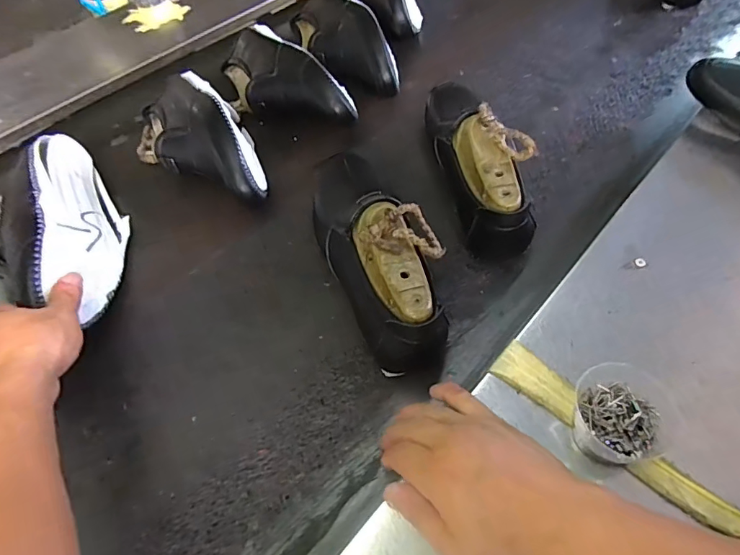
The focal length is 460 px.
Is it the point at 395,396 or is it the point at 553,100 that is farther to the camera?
the point at 553,100

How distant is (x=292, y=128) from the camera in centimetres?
63.6

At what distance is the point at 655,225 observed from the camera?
0.430 metres

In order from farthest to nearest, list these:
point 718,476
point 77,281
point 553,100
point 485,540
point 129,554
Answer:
point 553,100
point 77,281
point 129,554
point 718,476
point 485,540

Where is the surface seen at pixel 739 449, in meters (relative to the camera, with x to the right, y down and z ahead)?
(0.263, 0.122, 0.325)

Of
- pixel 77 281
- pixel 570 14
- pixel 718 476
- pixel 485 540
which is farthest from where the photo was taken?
pixel 570 14

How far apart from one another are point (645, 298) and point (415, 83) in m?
0.467

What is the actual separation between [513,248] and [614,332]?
0.445ft

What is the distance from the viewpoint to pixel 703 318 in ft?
1.284

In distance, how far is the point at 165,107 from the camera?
1.996ft

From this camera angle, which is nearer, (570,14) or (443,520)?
(443,520)

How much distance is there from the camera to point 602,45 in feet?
2.256

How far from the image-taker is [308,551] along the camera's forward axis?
1.145ft

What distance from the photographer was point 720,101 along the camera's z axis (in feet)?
1.645

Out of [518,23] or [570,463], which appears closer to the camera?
[570,463]

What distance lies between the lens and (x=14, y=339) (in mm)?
356

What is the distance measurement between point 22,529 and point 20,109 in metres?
0.651

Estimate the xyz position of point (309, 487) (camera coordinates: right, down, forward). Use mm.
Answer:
(-47, 165, 374)

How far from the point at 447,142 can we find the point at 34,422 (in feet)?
1.411

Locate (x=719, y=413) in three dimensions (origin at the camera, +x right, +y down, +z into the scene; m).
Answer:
(0.261, 0.101, 0.341)

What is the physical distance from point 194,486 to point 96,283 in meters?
0.228

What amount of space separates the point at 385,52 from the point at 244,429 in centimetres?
49.9

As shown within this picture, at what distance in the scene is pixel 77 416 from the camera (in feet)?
1.410
